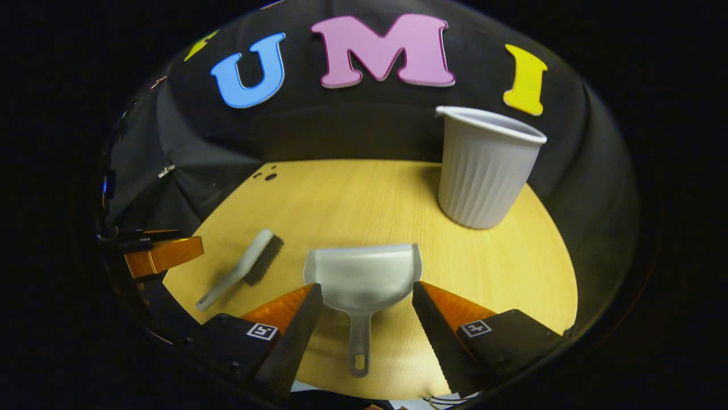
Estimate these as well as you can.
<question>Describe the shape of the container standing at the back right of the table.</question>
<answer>It is a round, open-topped container that tapers toward its base.</answer>
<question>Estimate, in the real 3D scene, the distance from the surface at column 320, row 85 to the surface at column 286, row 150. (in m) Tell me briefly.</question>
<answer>~0.321 m</answer>
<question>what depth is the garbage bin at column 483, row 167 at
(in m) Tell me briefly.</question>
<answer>0.247 m or so.</answer>
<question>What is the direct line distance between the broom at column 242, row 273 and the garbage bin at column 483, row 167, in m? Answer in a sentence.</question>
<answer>It comes to 0.470 m.</answer>
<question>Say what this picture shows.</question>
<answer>A fisheye view from a gripper shows a dustpan, a small brush and a light grey bin on a wooden table, with colorful letters on a dark backdrop.</answer>
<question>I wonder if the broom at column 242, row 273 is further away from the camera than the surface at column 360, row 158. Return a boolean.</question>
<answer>false</answer>
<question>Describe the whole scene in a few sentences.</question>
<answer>A light wooden tabletop holds a grey dustpan, a small brush and a ribbed, light grey container, with the gripper's black and orange fingers on either side of the dustpan. Behind the table hangs a dark cloth with large blue, pink and yellow letters on it. The wide-angle lens leaves the edges of the image black.</answer>
